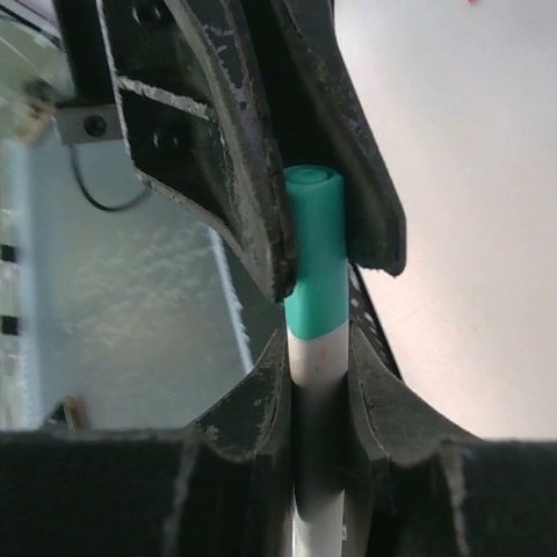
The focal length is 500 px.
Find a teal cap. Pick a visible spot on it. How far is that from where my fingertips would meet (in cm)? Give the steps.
Where the fingertips would meet: at (322, 335), depth: about 14.9 cm
Teal cap: at (315, 185), depth: about 8.4 cm
Ahead = object depth - fingertip depth = 8.4 - 14.9 = -6.5 cm
Right of the fingertips: about -0.1 cm
Down from the fingertips: about -3.3 cm
Straight-line distance = sqrt(ahead^2 + right^2 + down^2) = sqrt((-6.5)^2 + (-0.1)^2 + (-3.3)^2) = 7.3 cm
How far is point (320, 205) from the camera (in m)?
0.085
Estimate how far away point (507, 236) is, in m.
0.333
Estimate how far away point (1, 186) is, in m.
0.836
